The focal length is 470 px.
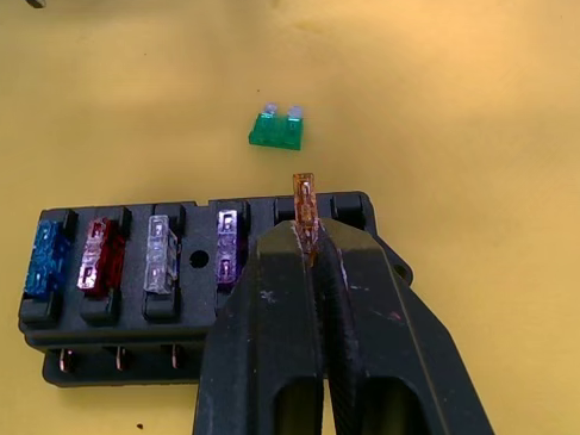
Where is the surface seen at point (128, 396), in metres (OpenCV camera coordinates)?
(-0.044, 0.049, 0.127)

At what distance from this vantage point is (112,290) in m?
0.117

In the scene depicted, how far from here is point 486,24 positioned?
18.0 centimetres

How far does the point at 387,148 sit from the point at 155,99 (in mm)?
86

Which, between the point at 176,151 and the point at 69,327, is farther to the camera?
the point at 176,151

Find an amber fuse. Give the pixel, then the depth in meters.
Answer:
(303,202), 0.107 meters

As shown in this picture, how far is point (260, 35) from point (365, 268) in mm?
137

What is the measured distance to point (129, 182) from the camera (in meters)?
0.154

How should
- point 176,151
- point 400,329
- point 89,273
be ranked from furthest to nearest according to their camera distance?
1. point 176,151
2. point 89,273
3. point 400,329

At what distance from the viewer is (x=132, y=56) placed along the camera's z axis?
0.180 meters

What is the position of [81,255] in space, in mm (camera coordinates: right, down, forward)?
(-56, 10, 124)

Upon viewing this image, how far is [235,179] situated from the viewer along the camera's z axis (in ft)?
0.505

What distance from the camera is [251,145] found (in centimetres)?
16.0

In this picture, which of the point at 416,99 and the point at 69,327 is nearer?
the point at 69,327

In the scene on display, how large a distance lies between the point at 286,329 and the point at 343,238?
0.024 meters

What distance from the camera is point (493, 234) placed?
14.1cm

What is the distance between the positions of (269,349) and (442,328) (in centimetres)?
2.5

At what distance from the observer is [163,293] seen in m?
0.115
